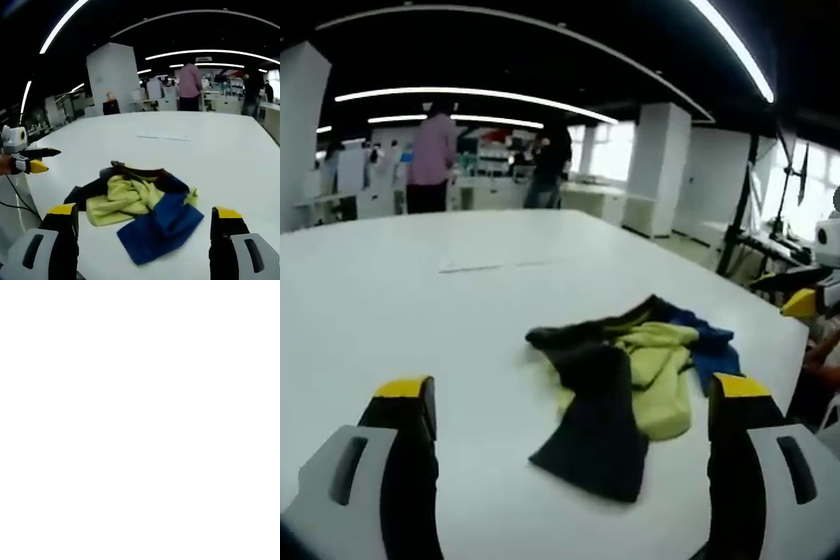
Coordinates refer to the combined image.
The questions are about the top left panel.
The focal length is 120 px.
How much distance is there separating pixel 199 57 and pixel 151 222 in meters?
6.48

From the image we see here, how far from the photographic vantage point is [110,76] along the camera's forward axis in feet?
8.96

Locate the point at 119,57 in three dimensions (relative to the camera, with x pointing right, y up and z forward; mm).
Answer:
(-537, 2197, 2745)

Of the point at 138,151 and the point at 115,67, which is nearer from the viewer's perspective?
the point at 138,151

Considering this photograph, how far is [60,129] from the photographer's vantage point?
1576 millimetres

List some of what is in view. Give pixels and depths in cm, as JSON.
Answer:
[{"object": "white table", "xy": [228, 157], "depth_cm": 33.8}]

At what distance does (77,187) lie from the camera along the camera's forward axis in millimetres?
338

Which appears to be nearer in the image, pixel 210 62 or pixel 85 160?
pixel 85 160

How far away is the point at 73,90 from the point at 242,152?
5.70 metres

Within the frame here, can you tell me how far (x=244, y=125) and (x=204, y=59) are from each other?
5.81 metres

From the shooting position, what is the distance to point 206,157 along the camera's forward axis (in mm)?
370

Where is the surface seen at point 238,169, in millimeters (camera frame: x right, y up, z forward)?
(296, -80, 279)

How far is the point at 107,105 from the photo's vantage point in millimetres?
2868

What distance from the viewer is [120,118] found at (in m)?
1.19

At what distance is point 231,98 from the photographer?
1.77 m

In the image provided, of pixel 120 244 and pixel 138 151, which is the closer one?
pixel 120 244

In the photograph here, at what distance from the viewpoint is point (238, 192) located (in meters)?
0.21

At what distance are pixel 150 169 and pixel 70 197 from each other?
0.26 metres
